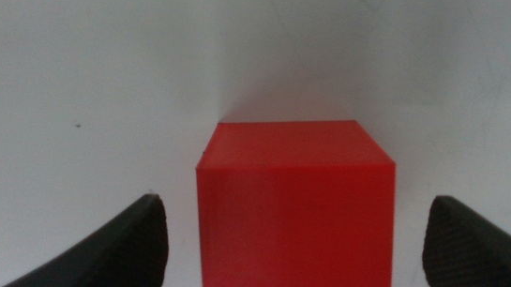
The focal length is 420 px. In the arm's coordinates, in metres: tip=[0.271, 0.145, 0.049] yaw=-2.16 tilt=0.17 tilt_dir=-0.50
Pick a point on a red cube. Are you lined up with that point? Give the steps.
Red cube: pixel (295, 198)
Going straight down, the gripper lands at: (295, 230)
Gap right in the picture ≈ -0.001 m
Gap up in the picture ≈ 0.012 m
Picture right, in the arm's axes = (cos(yaw), sin(yaw)) = (cos(-2.16), sin(-2.16)) = (-0.556, -0.831)
Picture up, in the arm's axes = (-sin(yaw), cos(yaw)) = (0.831, -0.556)
Move = gap right × picture right + gap up × picture up = -0.001 × (-0.556, -0.831) + 0.012 × (0.831, -0.556) = (0.011, -0.006) m
Goal = tip + move = (0.271, 0.145) + (0.011, -0.006) = (0.282, 0.139) m
Distance to move = √(0.011² + (-0.006)²) = 0.013 m
Lined up (within 0.02 m)? 0.013 < 0.02, so yes
